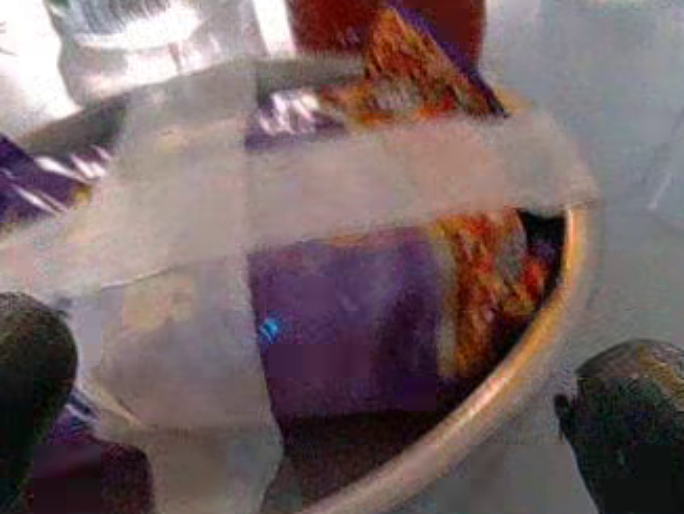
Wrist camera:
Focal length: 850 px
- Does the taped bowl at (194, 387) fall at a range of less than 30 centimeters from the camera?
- Yes.
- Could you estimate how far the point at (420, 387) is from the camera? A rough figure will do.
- 14 centimeters.
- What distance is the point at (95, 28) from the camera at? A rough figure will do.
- The depth is 25 centimeters.
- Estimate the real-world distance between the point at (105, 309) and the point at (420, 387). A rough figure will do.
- Estimated: 5 centimeters.
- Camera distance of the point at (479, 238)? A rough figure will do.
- Estimated at 15 centimeters.
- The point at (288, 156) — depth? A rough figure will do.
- That's 17 centimeters.
